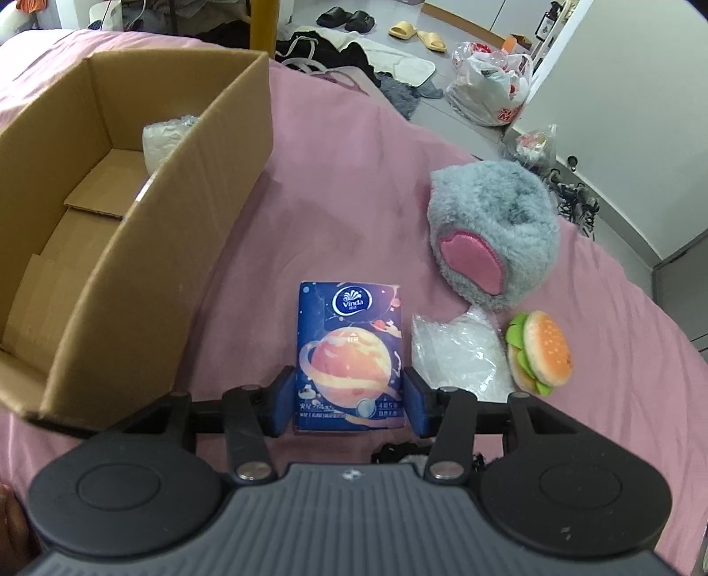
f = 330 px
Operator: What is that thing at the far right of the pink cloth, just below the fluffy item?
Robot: It's a toy burger with a sesame bun and green lettuce.
Operator: How far away does the pink bed at [354, 177] sit from the point where this was shot? Round it. Say it as you would aloud.
Robot: nine inches
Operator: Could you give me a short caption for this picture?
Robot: A gripper closes in on a small planet-patterned packet on a pink sheet.
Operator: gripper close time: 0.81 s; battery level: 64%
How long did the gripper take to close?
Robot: 0.81 s
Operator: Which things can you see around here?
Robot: An open cardboard box, a Vinda tissue pack, a fluffy grey item, a clear plastic bag, a toy burger, shoes and shopping bags.
